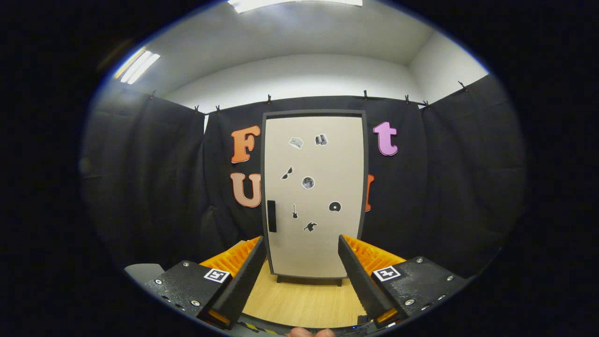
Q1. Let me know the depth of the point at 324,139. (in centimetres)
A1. Somewhere near 46.9 cm.

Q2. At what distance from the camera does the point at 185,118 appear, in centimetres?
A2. It's roughly 91.4 cm from the lens.

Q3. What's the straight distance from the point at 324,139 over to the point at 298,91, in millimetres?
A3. About 1037 mm apart.

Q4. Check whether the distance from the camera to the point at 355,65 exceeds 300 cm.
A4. No.

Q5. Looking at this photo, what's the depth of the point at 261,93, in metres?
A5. Looks like 1.231 m.

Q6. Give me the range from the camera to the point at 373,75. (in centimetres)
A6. Approximately 109.5 cm.

